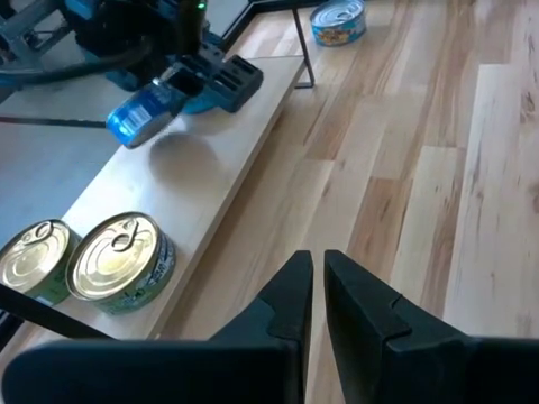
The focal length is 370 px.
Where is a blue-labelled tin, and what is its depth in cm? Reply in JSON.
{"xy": [331, 29], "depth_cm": 53.8}
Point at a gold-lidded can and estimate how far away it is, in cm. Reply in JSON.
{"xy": [121, 264], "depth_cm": 29.7}
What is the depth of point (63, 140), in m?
2.517
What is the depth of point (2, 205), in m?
2.224
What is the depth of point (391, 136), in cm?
40.4
